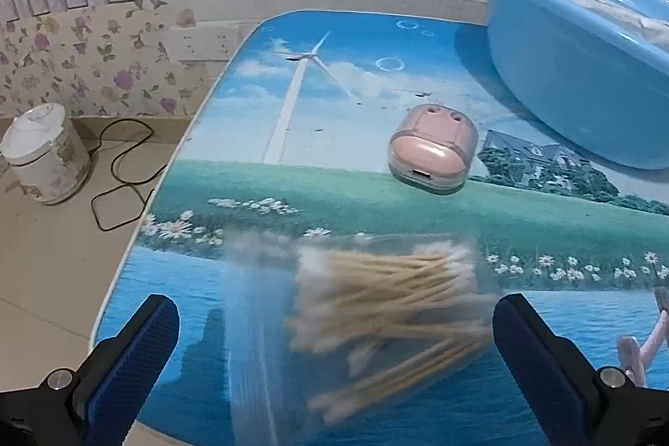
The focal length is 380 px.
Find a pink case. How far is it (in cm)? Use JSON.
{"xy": [429, 151], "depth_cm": 17.0}
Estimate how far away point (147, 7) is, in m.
0.703
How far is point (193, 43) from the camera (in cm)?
77.3
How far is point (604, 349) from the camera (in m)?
0.124
